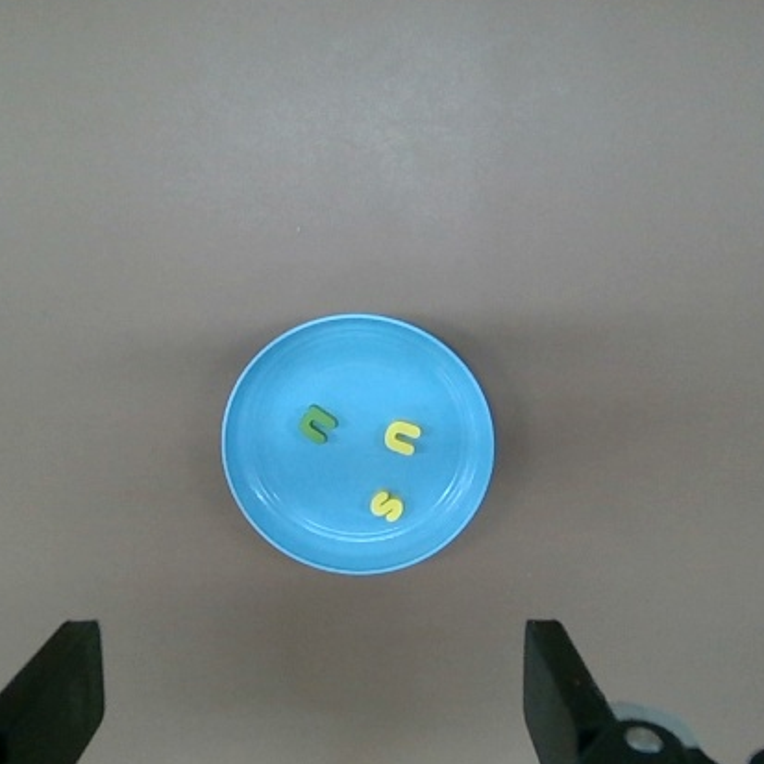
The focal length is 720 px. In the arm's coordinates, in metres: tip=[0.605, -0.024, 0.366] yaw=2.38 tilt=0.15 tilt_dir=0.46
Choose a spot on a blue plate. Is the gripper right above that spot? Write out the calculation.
Blue plate: pixel (369, 370)
Going straight down, the gripper lands at: (373, 335)
Error right in the picture ≈ -0.004 m
Error up in the picture ≈ -0.028 m
Picture right, in the arm's axes = (cos(yaw), sin(yaw)) = (cos(2.38), sin(2.38)) = (-0.724, 0.690)
Picture up, in the arm's axes = (-sin(yaw), cos(yaw)) = (-0.690, -0.724)
Move = error right × picture right + error up × picture up = -0.004 × (-0.724, 0.690) + (-0.028) × (-0.690, -0.724) = (0.022, 0.018) m
Target = tip + move = (0.605, -0.024) + (0.022, 0.018) = (0.627, -0.006) m
Length of the move = √(0.022² + 0.018²) = 0.028 m
Lined up (within 0.02 m)? 0.028 ≥ 0.02, so no
